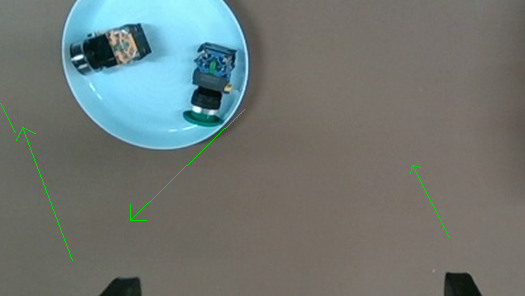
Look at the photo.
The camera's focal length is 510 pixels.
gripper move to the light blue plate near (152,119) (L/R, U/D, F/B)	left by 0.17m, up by 0.00m, forward by 0.37m
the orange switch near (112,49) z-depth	0.49m
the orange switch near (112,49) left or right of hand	left
